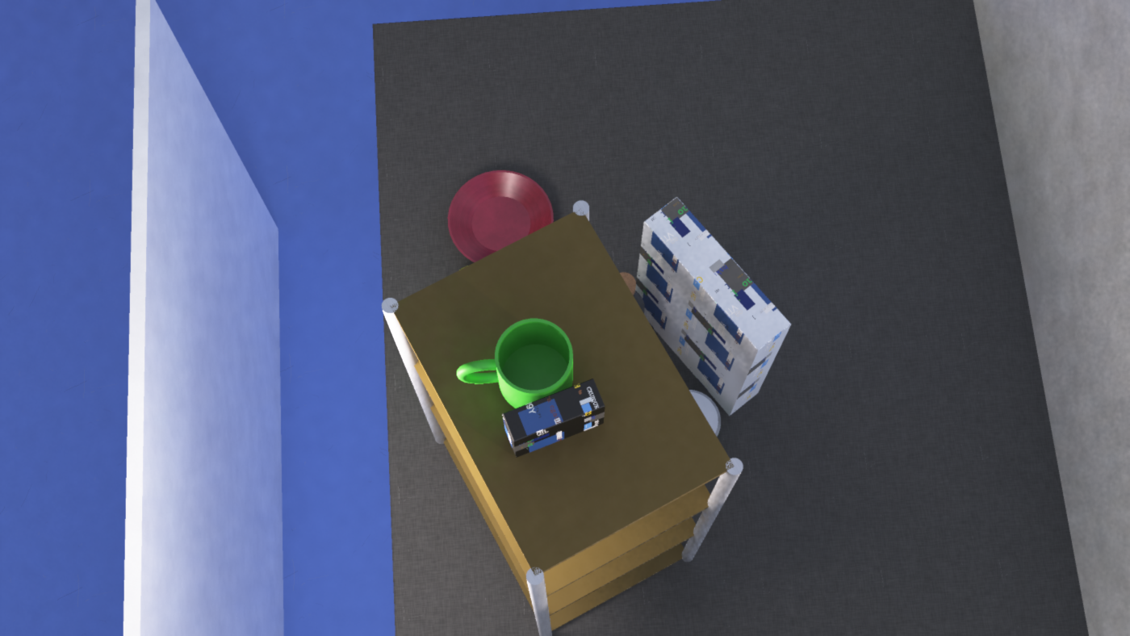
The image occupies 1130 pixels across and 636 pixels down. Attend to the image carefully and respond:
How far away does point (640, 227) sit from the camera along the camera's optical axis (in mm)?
2005

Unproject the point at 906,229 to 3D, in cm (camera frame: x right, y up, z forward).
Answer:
(47.8, 12.4, 200.2)

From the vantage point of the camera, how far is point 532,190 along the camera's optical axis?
200.5 centimetres

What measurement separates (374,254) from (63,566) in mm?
830

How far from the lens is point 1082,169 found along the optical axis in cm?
174.1

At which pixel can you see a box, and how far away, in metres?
[554,417], 1.272 metres

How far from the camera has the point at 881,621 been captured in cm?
183.8

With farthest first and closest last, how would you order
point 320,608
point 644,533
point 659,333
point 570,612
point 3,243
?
point 3,243, point 320,608, point 659,333, point 570,612, point 644,533

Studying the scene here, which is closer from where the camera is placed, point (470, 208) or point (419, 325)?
point (419, 325)

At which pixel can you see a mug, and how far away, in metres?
(526,362), 1.353 metres

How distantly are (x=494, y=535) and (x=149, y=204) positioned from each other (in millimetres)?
637

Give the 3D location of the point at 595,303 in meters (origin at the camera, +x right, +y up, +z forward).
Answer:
(0.029, 0.014, 1.375)

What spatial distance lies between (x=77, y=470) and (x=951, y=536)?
166.2 cm

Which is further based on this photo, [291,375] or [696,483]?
[291,375]

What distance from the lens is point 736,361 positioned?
1.725m

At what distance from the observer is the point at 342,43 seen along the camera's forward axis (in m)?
2.992

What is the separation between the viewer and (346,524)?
8.807 ft

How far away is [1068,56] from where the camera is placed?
1.761 m

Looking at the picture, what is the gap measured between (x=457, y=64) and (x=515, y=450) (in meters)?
0.931
